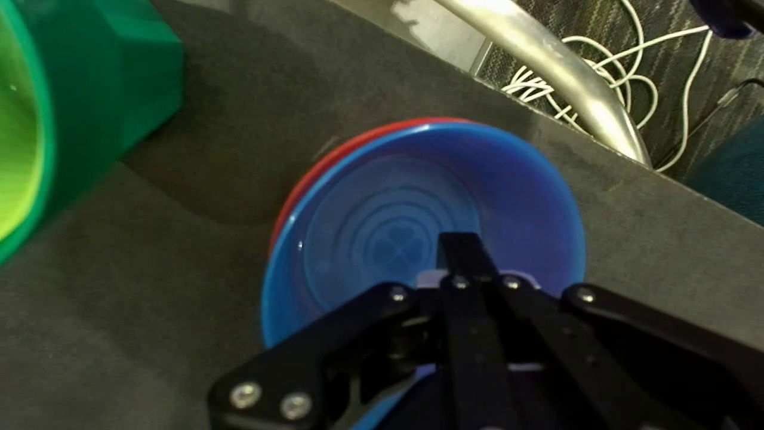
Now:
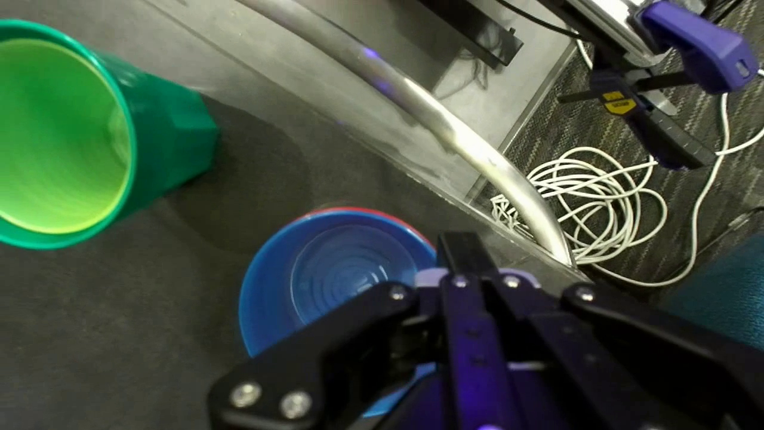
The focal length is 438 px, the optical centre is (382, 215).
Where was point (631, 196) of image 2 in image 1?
[622, 85]
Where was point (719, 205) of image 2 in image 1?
[709, 83]
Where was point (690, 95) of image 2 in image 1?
out of view
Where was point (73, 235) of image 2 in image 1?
out of view
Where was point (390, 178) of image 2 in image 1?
[449, 89]
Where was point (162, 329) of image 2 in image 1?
[159, 338]
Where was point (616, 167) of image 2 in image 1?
[605, 55]
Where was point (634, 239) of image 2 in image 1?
hidden
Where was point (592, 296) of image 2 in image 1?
on the gripper
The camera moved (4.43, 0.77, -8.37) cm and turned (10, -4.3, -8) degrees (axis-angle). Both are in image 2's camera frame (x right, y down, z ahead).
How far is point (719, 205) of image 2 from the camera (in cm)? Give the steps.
In image 1: (709, 83)
Lens distortion: small
With the camera's turn undone = (709, 83) rotated by (-10, 4.3, 8) degrees = (763, 207)
Shift in x = 763 - 719 = 44 px
Pixels from centre = 763 - 382 = 381 px
Depth = (focal length × move right - pixels from centre × move ahead) / shift = (438 × 4.43 - 381 × (-8.37)) / 44 = (1940.34 - (-3188.97)) / 44 = 5129.31 / 44 = 116.6 cm
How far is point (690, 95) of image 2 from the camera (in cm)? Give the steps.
In image 1: out of view, so can't triangulate
Depth by eye ≈ 112.6 cm
